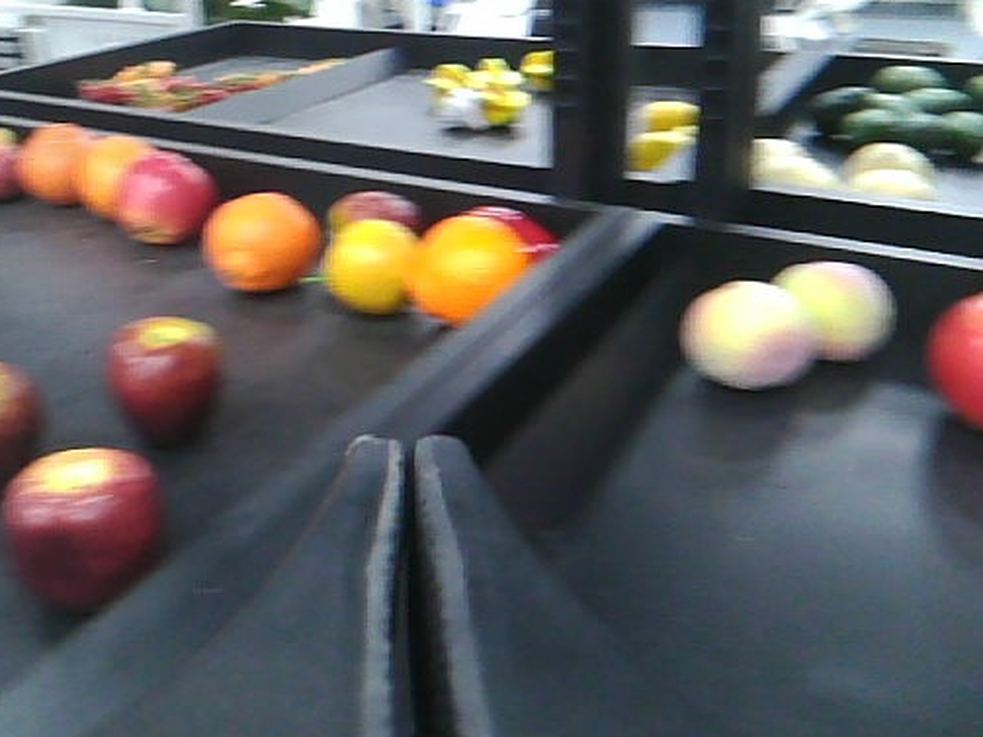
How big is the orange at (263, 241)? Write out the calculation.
Actual size ~ 10.9 cm
Opposite edges: (202, 241), (321, 241)
Size in pixels = 321 - 202 = 119 px
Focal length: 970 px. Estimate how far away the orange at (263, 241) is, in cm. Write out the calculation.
Distance = focal length * actual size / size in pixels = 970 * 10.9 / 119 = 88.8 cm
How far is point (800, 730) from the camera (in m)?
0.427
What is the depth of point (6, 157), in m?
1.180
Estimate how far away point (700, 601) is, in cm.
50.4
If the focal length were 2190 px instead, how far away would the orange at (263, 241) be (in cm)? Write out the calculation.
Distance = focal length * actual size / size in pixels = 2190 * 10.9 / 119 = 200.6 cm
